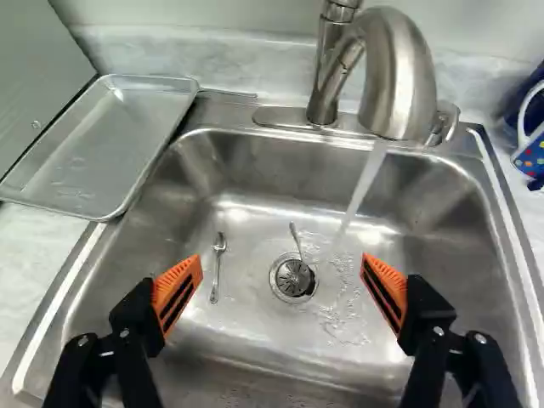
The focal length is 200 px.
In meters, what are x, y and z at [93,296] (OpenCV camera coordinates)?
(-0.250, 0.112, 0.268)

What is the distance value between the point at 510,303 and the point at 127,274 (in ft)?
1.75

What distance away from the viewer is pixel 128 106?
0.42 m

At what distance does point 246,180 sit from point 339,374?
0.44 meters

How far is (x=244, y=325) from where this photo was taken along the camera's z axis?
16.89 inches

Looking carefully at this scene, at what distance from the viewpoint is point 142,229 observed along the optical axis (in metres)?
0.33

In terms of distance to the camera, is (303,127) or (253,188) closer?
(303,127)

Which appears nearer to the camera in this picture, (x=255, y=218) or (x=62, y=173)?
(x=62, y=173)

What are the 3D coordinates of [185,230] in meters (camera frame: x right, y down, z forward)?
(-0.206, 0.040, 0.445)

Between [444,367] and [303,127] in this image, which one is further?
[303,127]

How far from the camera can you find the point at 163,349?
1.251 ft

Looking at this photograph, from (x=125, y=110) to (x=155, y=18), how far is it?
183 mm

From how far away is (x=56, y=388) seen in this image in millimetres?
79

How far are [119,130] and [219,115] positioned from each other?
0.639 feet

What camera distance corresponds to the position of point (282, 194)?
496 millimetres

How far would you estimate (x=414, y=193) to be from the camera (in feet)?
1.33

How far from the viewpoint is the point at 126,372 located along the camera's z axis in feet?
0.28

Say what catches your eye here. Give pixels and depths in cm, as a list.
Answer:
- spoon [220, 245]: 49.0 cm
- sink basin [243, 326]: 42.8 cm
- drain [291, 278]: 47.2 cm
- faucet [398, 77]: 13.1 cm
- flat metal tray [107, 149]: 36.5 cm
